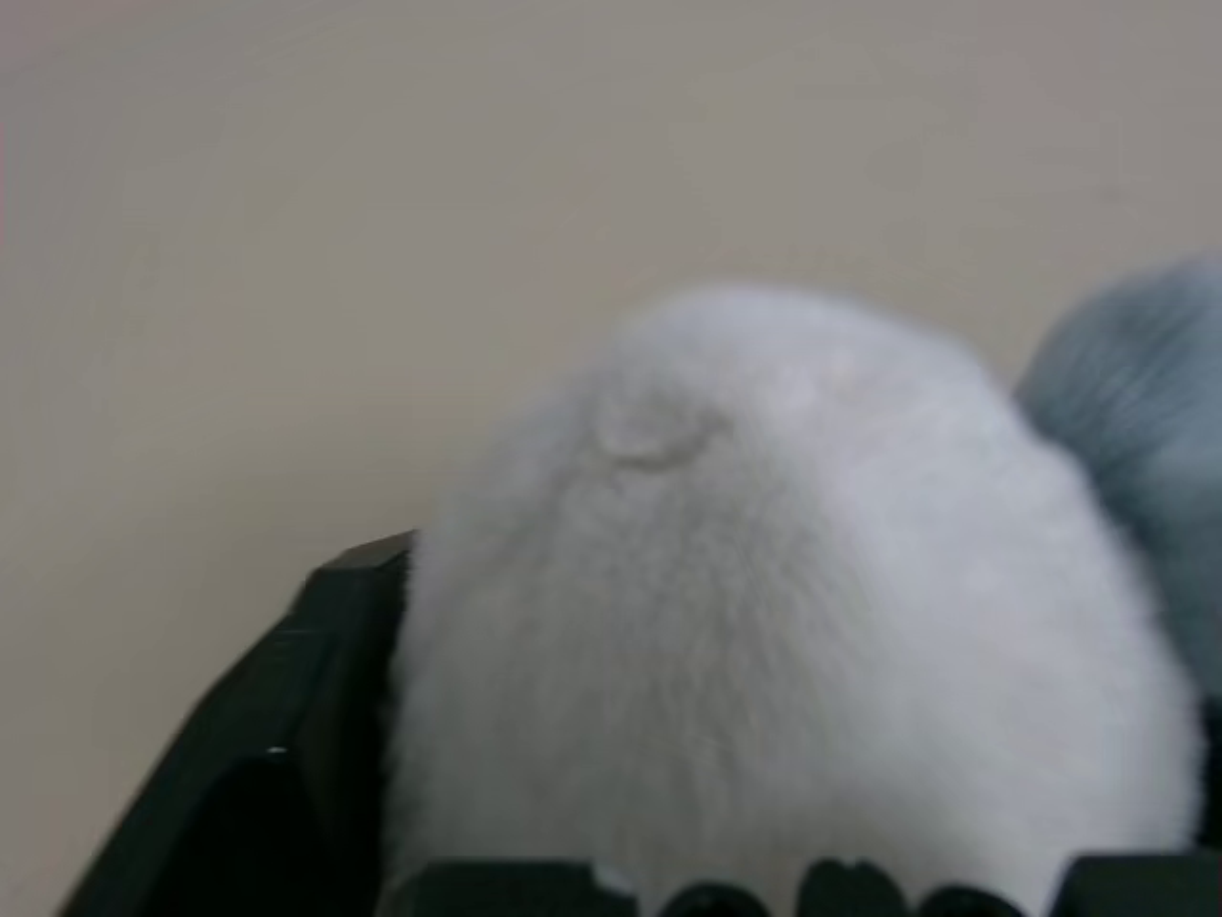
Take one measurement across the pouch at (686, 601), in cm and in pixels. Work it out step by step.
Physical size ≈ 6.9 cm
Opposite edges: (409, 601), (1154, 601)
Size in pixels = 1154 - 409 = 745 px
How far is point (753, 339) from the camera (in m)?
0.07
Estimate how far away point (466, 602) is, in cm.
6.9
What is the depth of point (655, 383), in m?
0.06
